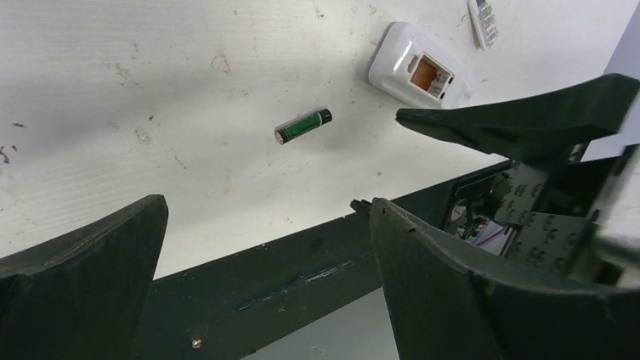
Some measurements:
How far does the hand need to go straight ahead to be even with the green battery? 4.1 inches.
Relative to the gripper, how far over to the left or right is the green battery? Right: 1.1 inches.
